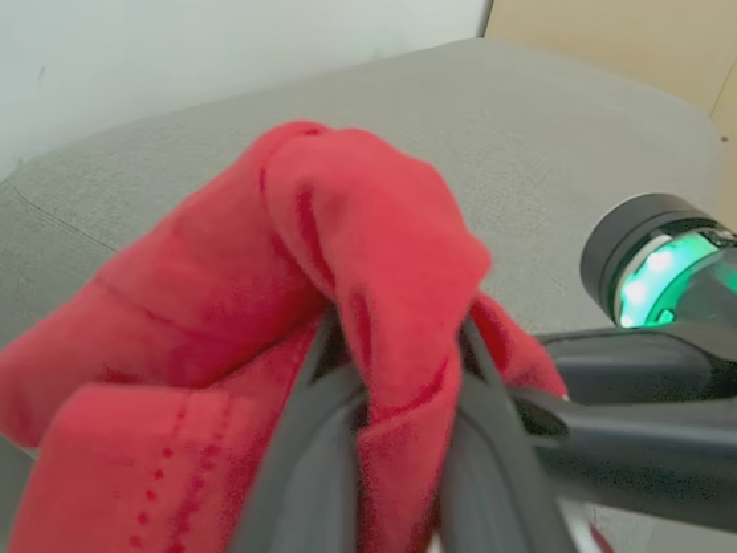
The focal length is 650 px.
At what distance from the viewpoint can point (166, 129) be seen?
58.4 centimetres

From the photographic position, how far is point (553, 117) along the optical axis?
2.572ft

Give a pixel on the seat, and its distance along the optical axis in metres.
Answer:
(536, 123), 0.743 metres

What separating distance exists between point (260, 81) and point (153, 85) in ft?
0.719

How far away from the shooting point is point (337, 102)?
68.8 cm

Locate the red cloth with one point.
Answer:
[326,230]

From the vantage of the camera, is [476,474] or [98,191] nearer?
[476,474]

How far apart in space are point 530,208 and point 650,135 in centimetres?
34.3

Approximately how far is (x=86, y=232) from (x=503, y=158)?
387mm

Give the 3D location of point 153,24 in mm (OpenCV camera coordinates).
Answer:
(-257, -301, 755)

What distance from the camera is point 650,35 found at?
1.401m

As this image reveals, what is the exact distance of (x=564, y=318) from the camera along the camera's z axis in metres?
0.460

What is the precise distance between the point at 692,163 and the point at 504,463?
33.05 inches

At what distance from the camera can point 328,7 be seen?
1.053 meters

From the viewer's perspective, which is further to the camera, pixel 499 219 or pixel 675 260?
pixel 499 219

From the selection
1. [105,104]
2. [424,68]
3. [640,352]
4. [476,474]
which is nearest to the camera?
[476,474]

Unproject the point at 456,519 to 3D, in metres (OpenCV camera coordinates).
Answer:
(0.009, 0.025, 0.068)

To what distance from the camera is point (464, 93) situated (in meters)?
0.799

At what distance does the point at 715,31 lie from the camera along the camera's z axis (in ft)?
4.419
